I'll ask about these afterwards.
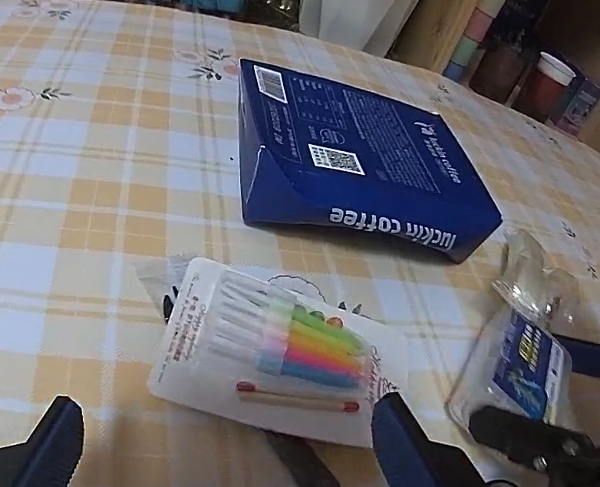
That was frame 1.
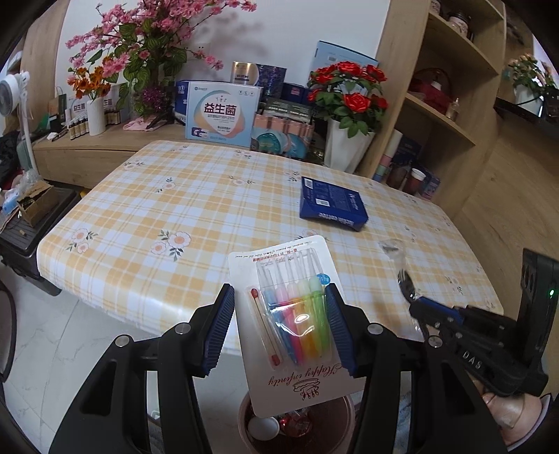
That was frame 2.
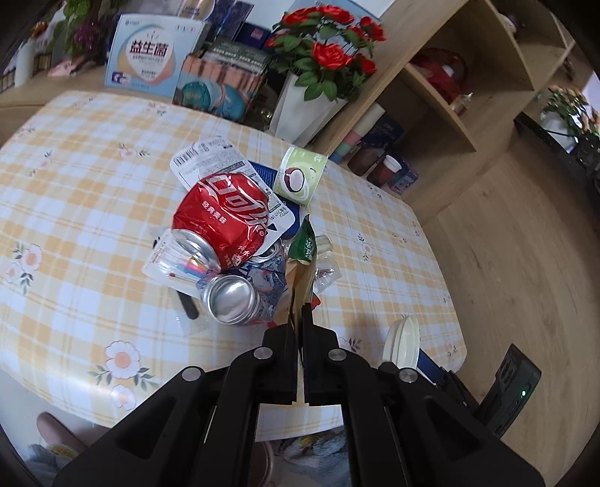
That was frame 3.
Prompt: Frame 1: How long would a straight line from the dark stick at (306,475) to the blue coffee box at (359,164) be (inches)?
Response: 6 in

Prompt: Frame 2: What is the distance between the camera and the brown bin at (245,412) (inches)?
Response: 12 in

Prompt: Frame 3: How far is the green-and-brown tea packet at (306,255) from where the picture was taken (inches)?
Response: 5 in

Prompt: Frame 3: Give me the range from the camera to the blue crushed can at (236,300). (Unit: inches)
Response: 8 in

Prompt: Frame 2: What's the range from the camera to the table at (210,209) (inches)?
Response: 16 in

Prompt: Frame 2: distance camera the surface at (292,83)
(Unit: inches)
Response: 30 in

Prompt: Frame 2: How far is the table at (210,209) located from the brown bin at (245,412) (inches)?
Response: 17 in

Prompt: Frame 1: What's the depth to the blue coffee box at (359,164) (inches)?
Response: 10 in

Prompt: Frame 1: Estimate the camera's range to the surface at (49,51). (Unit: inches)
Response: 12 in

